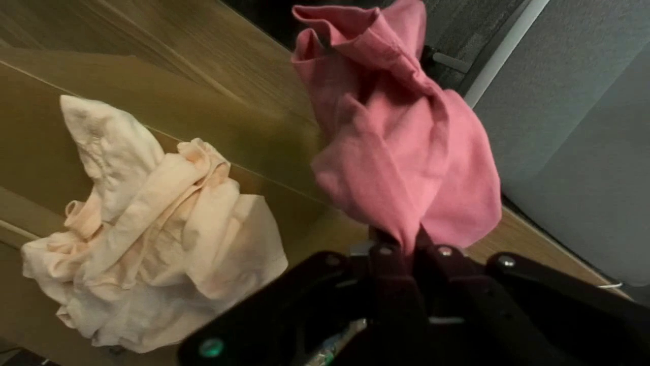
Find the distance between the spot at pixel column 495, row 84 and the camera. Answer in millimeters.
225 mm
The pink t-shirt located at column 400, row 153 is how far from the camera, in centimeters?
14.9 cm
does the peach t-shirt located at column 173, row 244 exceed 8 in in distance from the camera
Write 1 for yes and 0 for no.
1
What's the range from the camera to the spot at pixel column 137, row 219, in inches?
12.3 in
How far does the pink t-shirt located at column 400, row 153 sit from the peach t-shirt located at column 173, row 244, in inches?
10.0 in
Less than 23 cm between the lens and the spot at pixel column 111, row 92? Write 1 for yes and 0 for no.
0
